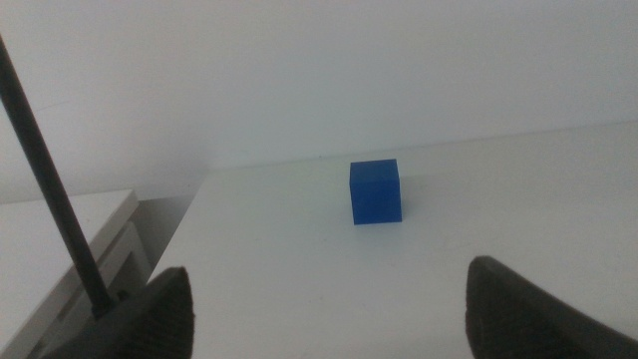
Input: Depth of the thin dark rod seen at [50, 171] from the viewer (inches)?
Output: 16.6 in
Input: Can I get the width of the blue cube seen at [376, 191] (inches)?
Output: 1.9 in
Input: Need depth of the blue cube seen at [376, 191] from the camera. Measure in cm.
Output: 45.6 cm
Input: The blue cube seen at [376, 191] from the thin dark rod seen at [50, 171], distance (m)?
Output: 0.310 m
